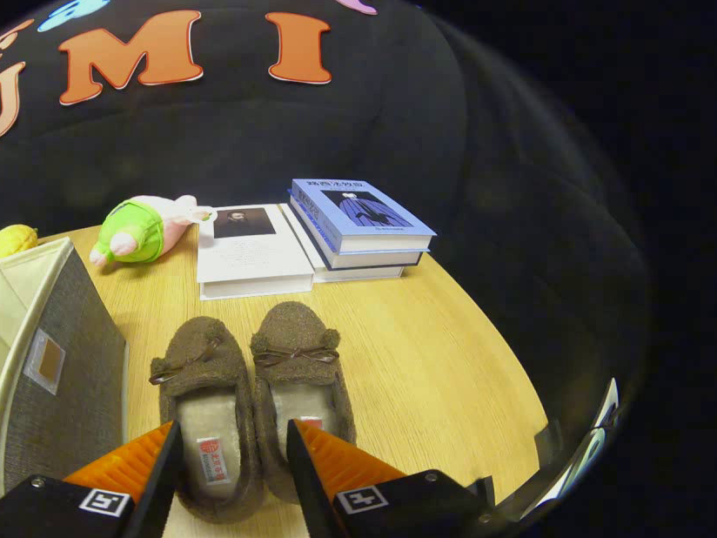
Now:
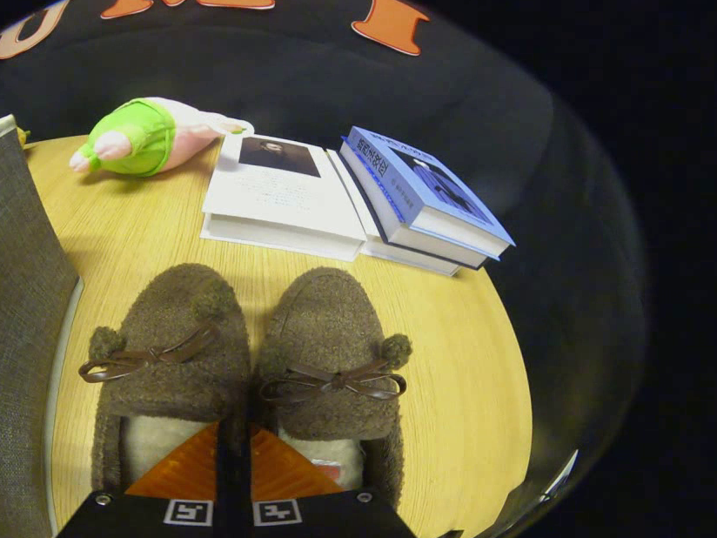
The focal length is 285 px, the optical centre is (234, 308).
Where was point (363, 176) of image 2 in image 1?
[307, 221]
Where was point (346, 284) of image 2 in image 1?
[298, 307]
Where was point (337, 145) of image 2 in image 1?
[287, 198]
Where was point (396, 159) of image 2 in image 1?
[324, 201]
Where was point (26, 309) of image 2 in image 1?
[104, 357]
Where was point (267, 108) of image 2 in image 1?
[224, 177]
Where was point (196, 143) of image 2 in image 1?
[179, 229]
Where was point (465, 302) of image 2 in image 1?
[415, 292]
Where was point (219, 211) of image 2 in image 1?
[209, 280]
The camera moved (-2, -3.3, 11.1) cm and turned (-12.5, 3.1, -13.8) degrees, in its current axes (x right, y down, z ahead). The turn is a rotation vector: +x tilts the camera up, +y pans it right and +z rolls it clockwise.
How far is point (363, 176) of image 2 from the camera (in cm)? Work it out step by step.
In image 1: (307, 221)
Lens distortion: too large to triangulate
Estimated depth ≈ 31.1 cm
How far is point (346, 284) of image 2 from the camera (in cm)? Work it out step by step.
In image 1: (298, 307)
Lens distortion: too large to triangulate
Estimated depth ≈ 18.0 cm
